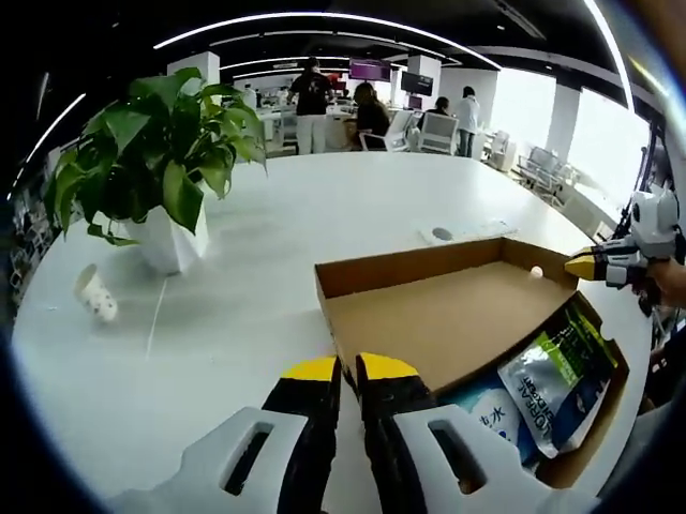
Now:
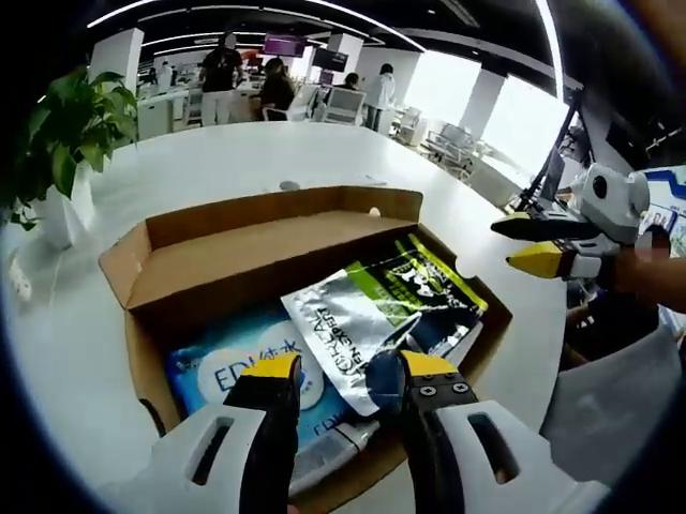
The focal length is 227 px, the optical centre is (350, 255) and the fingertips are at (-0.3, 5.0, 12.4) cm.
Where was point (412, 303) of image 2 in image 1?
[578, 367]
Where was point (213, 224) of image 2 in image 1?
[389, 276]
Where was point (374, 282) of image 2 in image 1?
[558, 350]
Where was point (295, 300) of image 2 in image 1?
[508, 372]
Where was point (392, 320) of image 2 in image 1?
[569, 384]
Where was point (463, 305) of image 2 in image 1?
[605, 365]
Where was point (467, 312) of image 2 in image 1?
[607, 370]
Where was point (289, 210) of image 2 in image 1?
[459, 264]
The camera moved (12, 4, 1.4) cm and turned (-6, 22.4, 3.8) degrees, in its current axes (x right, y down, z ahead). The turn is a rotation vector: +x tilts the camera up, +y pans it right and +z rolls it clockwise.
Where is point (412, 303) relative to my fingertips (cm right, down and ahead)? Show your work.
Match in image 1: (578, 367)
Lens distortion: too large to triangulate
Depth by eye: about 18.6 cm
Right of the camera: about 5.3 cm
Down from the camera: about 4.2 cm
Offset = (right, down, depth) - fingertips = (5.3, 4.2, 18.6) - (-0.3, 5.0, 12.4) = (5.6, -0.8, 6.2) cm
Between the fingers? no
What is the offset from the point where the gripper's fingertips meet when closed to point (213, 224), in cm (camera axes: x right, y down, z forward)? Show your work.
Match in image 1: (389, 276)
Lens distortion: too large to triangulate
Depth by eye: about 24.8 cm
Right of the camera: about -17.3 cm
Down from the camera: about -3.9 cm
Offset = (right, down, depth) - fingertips = (-17.3, -3.9, 24.8) - (-0.3, 5.0, 12.4) = (-17.0, -8.9, 12.4) cm
Between the fingers? no
